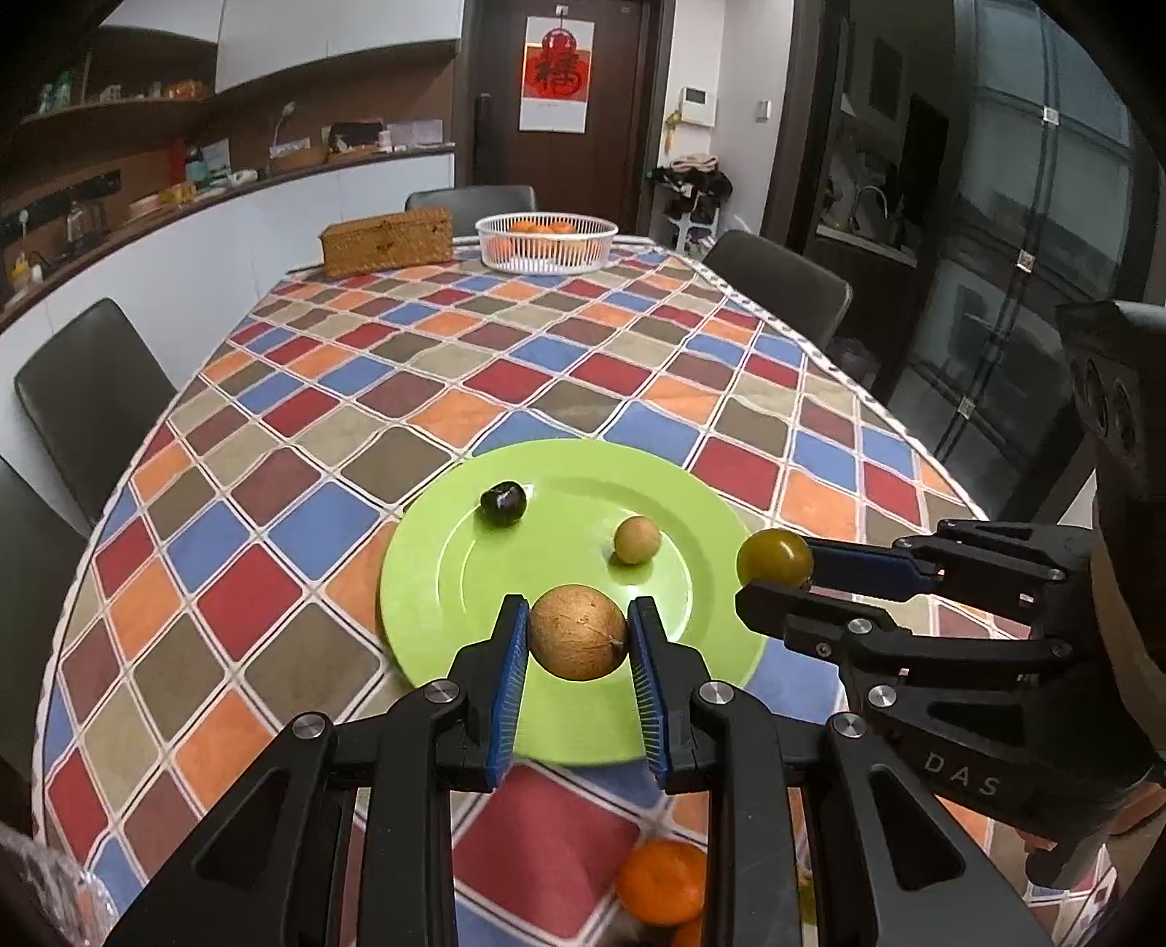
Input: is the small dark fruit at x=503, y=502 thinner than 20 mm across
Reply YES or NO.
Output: NO
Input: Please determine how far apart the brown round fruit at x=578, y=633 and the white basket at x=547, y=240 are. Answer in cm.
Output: 71.8 cm
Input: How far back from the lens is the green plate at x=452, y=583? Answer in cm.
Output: 24.1 cm
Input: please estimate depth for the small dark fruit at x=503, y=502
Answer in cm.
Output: 26.7 cm
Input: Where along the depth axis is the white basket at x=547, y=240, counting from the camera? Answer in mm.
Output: 657 mm
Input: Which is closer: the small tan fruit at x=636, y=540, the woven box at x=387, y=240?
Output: The small tan fruit
